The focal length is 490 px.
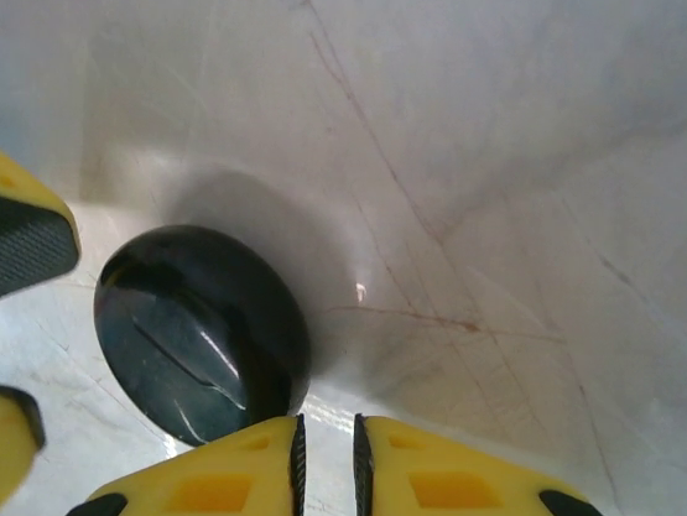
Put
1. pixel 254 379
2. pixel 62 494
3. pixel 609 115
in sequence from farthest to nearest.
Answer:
pixel 62 494, pixel 254 379, pixel 609 115

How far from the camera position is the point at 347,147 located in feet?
0.26

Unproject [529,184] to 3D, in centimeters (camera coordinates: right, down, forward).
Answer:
(2.6, -1.0, 7.0)

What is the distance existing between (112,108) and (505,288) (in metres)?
0.09

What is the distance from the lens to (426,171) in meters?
0.08

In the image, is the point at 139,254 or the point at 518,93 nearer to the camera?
the point at 518,93

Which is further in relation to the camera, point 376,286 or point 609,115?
point 376,286

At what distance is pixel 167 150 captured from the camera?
9.8 cm

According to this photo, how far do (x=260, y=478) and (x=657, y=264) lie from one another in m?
0.06

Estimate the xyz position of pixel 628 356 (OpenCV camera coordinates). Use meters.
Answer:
(0.042, 0.015, 0.073)

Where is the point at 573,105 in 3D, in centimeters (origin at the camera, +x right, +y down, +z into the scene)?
(3.0, -2.0, 6.4)

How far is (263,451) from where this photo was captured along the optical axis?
0.07m

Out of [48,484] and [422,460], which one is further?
[48,484]

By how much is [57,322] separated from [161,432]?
4.7cm

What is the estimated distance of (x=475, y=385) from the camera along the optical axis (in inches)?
3.42

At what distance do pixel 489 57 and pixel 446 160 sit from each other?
0.01 m

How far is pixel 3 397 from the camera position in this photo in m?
0.08

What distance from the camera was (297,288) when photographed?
0.317ft

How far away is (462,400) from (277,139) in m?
0.06

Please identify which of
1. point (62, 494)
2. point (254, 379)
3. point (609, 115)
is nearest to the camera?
point (609, 115)

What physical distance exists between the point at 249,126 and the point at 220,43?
0.048 ft

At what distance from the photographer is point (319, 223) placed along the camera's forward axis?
8.8 centimetres

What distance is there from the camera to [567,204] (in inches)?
2.71
